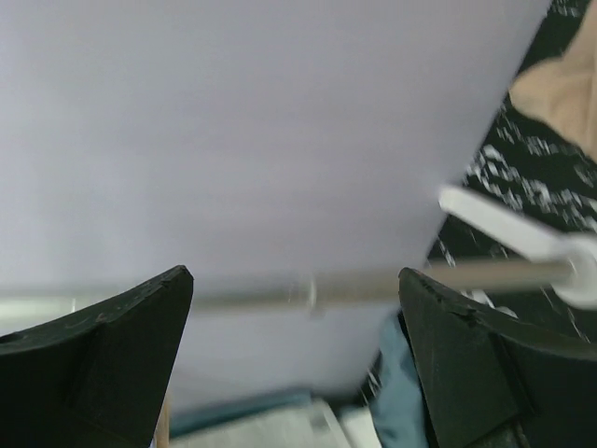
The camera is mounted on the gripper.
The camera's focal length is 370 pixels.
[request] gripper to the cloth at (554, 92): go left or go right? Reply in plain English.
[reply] Hmm, right.
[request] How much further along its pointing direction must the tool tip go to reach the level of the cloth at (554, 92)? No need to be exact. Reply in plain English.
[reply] Approx. 20 cm.
